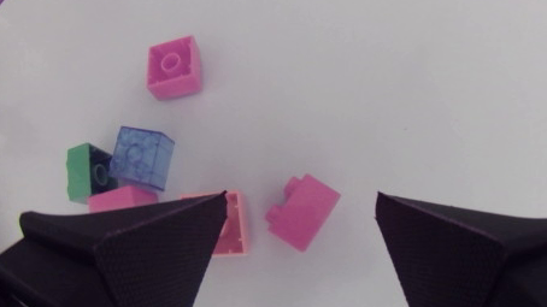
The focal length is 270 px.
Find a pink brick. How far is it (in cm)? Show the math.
Position in the image: (295, 219)
Edge pixels: (282, 238), (319, 182)
Apparent size = sqrt((319 - 282)^2 + (238 - 182)^2) = 67 px
True size ≈ 3.0 cm
Distance = focal length * true size / apparent size = 270 * 3.0 / 67 = 12.1 cm
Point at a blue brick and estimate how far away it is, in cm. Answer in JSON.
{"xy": [142, 153], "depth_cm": 13.4}
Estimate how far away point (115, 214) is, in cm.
5.3
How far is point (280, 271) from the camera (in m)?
0.134
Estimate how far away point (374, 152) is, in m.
0.160
